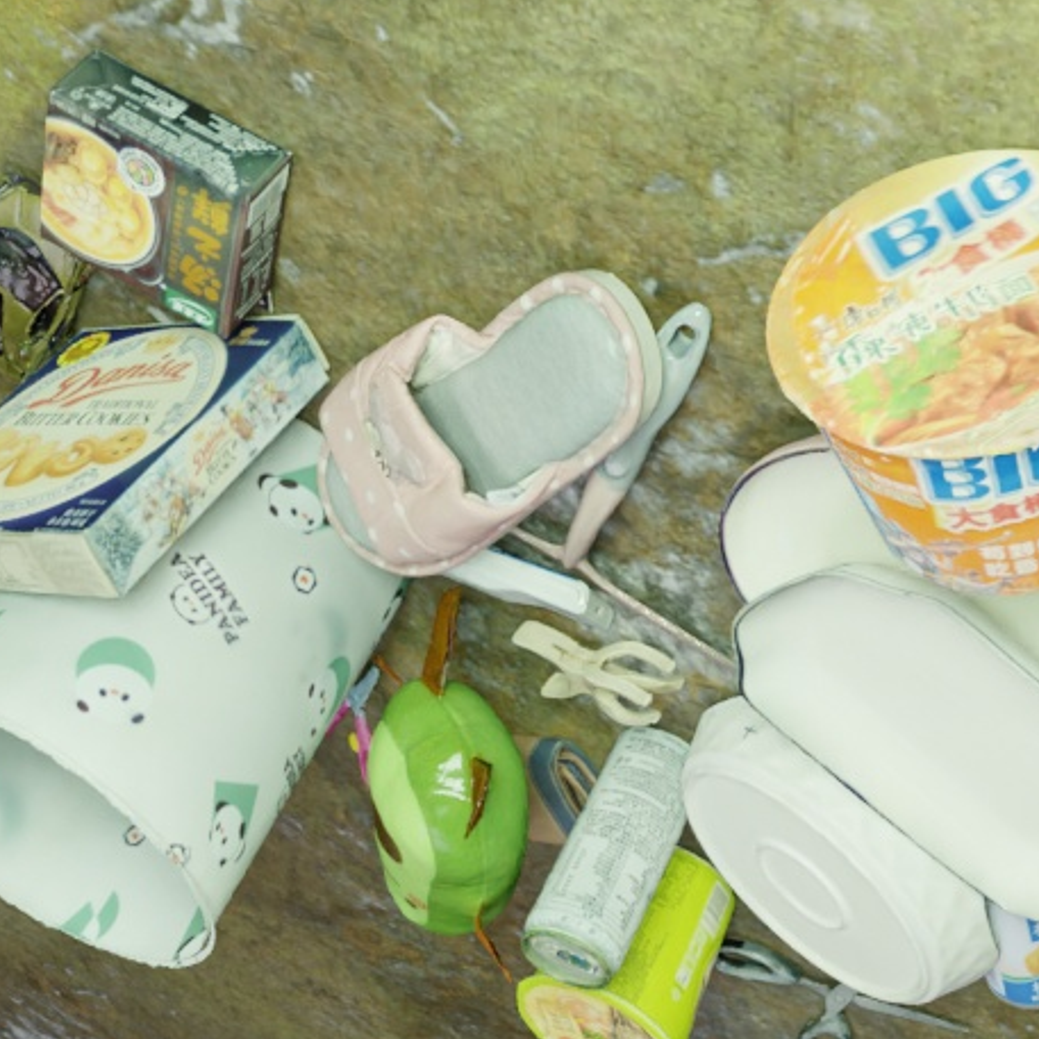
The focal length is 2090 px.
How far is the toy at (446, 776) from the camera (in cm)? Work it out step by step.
Endpoints: (433, 621), (498, 964)
Actual size ≈ 20.0 cm
Apparent size = √((498 − 433)² + (964 − 621)²) = 349 px
Distance from the camera = focal length × actual size / apparent size = 2090 × 20.0 / 349 = 119.8 cm
